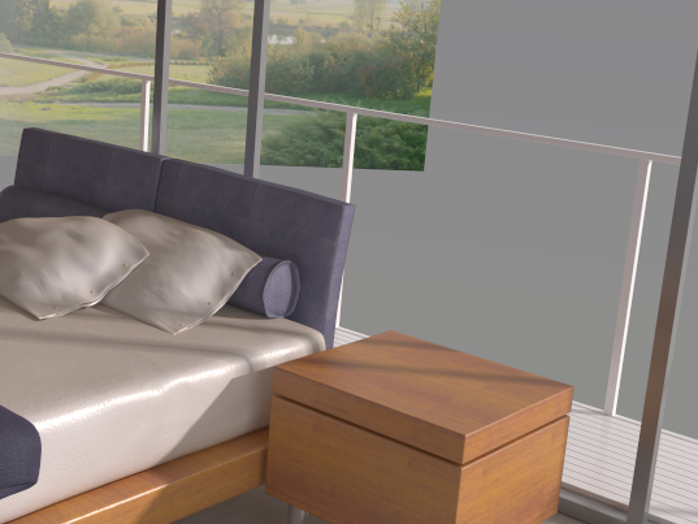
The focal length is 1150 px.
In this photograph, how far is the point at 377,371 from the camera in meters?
3.27

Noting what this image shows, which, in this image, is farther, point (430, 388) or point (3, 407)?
point (430, 388)

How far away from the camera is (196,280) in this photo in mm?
3599

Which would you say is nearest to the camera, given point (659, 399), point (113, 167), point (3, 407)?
point (3, 407)

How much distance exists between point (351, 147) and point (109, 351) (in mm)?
2141

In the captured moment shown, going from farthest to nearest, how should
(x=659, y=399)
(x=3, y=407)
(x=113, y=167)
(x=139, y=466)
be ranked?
(x=113, y=167) → (x=659, y=399) → (x=139, y=466) → (x=3, y=407)

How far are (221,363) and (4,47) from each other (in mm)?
20767

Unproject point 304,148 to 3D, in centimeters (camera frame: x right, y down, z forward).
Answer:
(-94, -238, 2429)

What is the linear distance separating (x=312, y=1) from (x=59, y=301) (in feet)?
68.1

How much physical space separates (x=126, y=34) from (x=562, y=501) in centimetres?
2048

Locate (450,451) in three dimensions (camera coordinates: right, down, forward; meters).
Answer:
(0.25, 0.47, 2.91)

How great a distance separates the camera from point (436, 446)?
2931 millimetres

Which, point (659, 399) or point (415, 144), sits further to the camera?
point (415, 144)

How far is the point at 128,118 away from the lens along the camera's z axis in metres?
23.3

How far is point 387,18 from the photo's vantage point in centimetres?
2398

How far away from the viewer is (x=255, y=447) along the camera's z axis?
331cm

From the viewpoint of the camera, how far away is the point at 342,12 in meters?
23.7

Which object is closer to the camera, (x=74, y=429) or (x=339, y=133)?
(x=74, y=429)

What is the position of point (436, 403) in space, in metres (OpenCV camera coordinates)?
(0.22, 0.37, 3.07)

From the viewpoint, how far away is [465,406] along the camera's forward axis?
307 centimetres

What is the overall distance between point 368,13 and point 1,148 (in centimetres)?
803

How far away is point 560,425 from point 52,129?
21.0m

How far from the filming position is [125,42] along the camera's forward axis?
22.9 metres
